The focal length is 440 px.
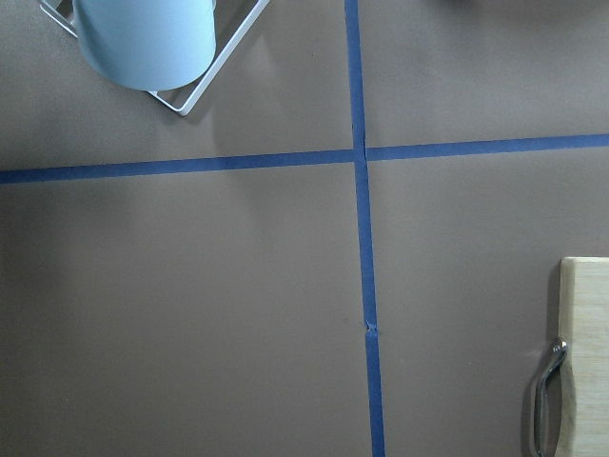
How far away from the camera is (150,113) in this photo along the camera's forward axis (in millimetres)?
335

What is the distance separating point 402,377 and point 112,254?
0.786 feet

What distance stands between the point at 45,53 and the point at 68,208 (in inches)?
4.65

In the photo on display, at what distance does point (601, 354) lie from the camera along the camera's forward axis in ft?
1.072

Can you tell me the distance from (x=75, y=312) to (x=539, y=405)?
0.362 m

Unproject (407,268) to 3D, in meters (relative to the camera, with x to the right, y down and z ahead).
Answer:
(0.079, 0.028, 0.339)

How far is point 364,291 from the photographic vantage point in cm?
33.9

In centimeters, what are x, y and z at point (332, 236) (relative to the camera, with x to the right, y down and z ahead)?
(2.1, 0.4, 33.8)

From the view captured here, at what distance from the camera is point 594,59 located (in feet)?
1.115

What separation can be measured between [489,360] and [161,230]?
0.270 meters

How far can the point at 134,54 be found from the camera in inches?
8.81

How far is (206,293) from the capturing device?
337 mm

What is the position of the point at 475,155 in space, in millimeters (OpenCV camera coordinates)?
(130, -58, 339)

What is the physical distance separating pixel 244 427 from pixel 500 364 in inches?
7.98

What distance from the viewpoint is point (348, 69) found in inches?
13.26

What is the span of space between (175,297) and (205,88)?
0.160 metres

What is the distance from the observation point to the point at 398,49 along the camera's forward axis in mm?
337

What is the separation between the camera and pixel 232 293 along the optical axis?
337 millimetres
